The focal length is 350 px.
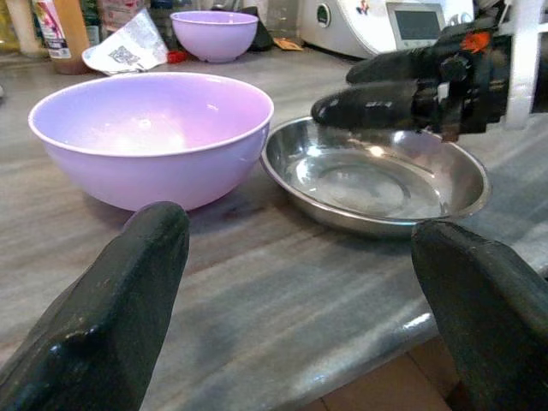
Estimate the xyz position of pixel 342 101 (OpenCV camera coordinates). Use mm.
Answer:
(42, -63, 214)

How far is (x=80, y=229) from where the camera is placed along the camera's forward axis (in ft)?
0.686

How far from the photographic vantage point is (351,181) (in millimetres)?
265

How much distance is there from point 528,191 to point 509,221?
5.6cm

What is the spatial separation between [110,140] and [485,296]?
0.243 m

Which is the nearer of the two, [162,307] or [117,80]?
[162,307]

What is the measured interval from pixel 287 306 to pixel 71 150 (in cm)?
13.0

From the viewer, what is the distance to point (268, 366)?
144 millimetres

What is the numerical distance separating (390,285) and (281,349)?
0.229 feet

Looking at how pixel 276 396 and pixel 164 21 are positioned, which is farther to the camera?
pixel 164 21

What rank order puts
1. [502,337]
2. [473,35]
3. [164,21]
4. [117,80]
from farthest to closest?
1. [164,21]
2. [117,80]
3. [473,35]
4. [502,337]

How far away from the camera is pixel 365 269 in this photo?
0.192 meters

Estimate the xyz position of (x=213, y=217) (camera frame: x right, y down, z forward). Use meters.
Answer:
(-0.040, 0.009, 0.223)

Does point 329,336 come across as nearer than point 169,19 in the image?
Yes

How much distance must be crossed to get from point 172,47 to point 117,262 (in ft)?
1.879

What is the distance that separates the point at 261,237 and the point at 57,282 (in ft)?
0.359

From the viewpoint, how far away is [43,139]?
0.174 meters

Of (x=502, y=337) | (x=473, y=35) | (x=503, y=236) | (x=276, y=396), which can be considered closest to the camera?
(x=502, y=337)

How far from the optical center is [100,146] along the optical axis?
23.3 centimetres

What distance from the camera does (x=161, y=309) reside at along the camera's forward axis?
80 mm

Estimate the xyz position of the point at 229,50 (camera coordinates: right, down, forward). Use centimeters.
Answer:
(-7.2, -23.9, 53.7)

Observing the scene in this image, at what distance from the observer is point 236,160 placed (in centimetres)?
18.5

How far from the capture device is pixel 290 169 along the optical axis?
0.882ft
